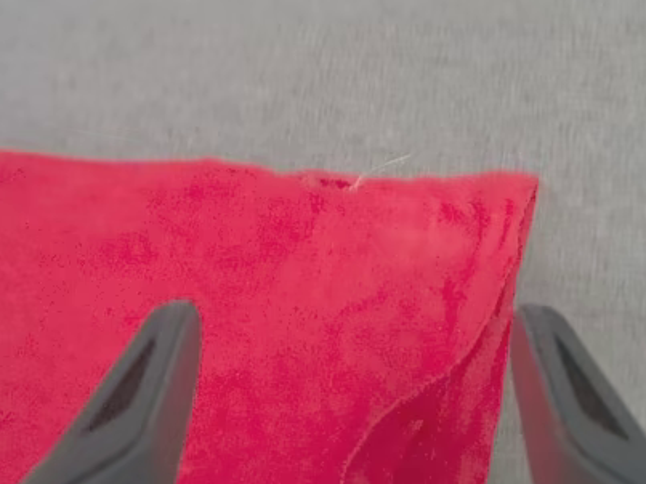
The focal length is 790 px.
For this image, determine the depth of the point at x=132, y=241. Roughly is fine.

27 cm

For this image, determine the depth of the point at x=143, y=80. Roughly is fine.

32 cm

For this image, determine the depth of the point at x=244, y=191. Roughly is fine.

27 cm

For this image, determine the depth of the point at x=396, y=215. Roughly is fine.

26 cm

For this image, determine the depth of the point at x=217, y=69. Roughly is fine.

31 cm

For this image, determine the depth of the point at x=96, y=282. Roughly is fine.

27 cm

